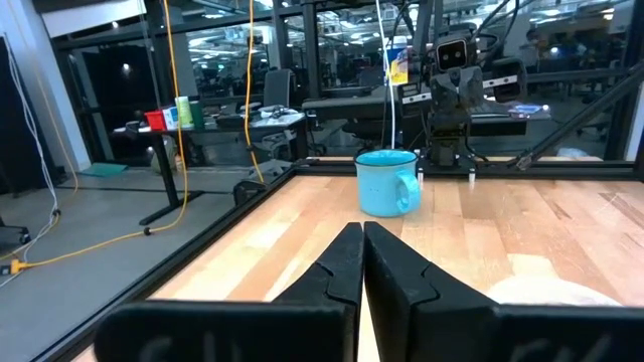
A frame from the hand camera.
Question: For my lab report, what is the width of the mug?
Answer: about 9.7 cm

